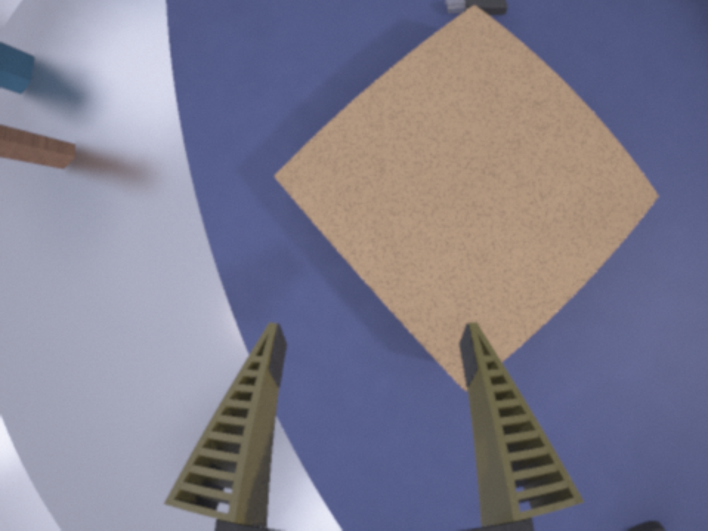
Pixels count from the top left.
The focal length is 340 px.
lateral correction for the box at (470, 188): 5.5 cm to the right
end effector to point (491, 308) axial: 3.5 cm
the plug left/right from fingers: 8.9 cm to the right
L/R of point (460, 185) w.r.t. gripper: right
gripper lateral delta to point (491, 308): 6.7 cm to the right
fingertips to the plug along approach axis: 20.6 cm
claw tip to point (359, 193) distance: 8.8 cm
